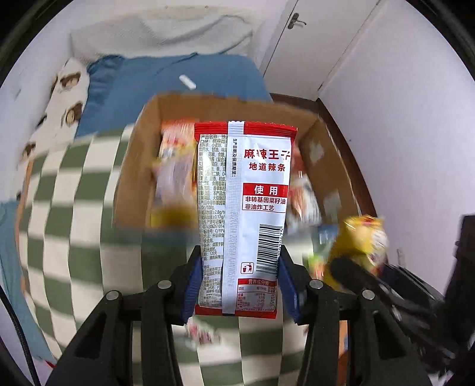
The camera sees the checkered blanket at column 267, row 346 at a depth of 9.5 inches.
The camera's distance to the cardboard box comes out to 12.1 inches.
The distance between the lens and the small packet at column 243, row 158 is 3.5 inches.
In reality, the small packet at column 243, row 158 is 1.8 inches wide.
